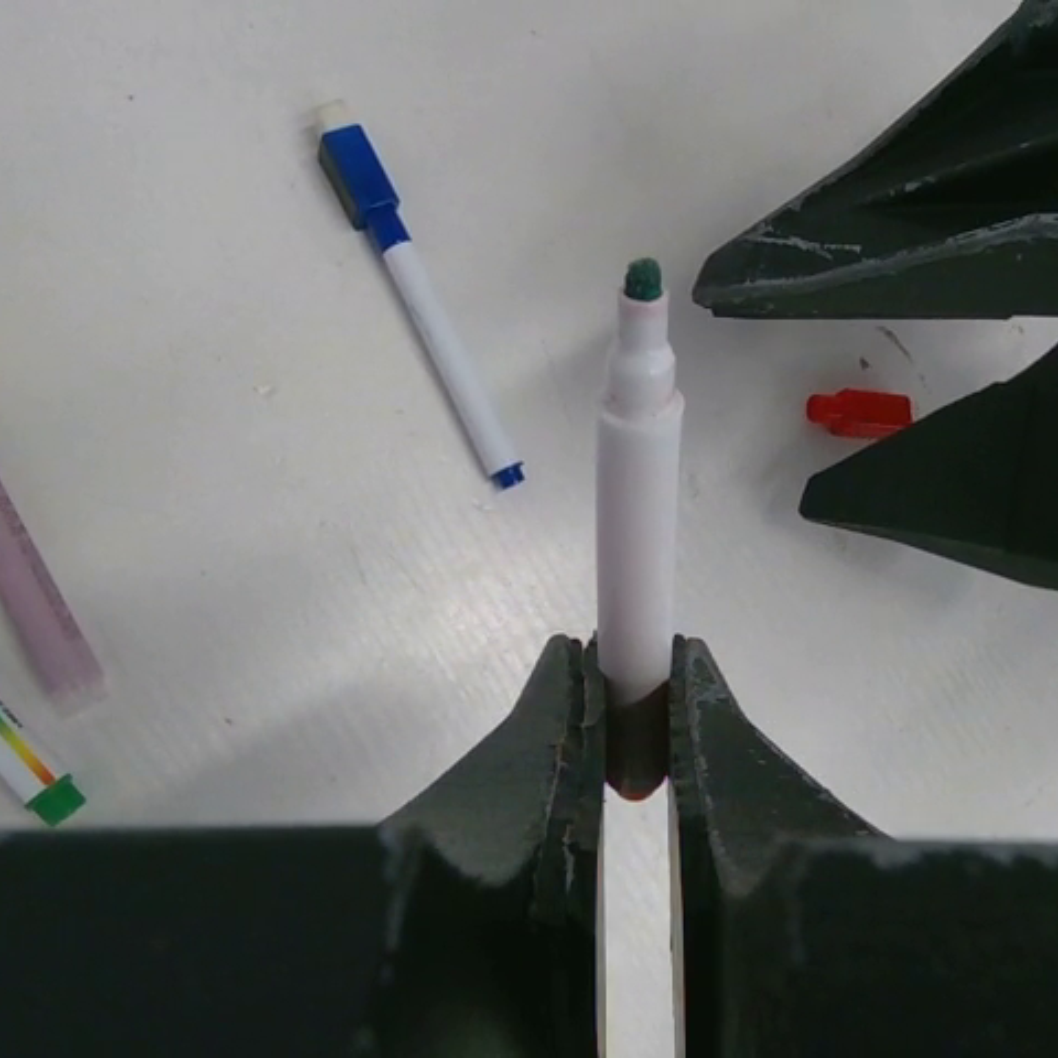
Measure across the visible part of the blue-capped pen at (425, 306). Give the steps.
Actual size ≈ 11.5 cm
Edges: (322, 109), (517, 482)
Apparent size = √((517 - 322)² + (482 - 109)²) = 421 px
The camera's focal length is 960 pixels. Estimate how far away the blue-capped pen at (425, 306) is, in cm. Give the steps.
Depth = focal length · actual size / apparent size = 960 · 11.5 / 421 = 26.2 cm
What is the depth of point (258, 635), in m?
0.234
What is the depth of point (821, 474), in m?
0.278
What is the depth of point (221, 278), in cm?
24.3
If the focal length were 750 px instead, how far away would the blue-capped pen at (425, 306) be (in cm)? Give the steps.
Depth = focal length · actual size / apparent size = 750 · 11.5 / 421 = 20.5 cm
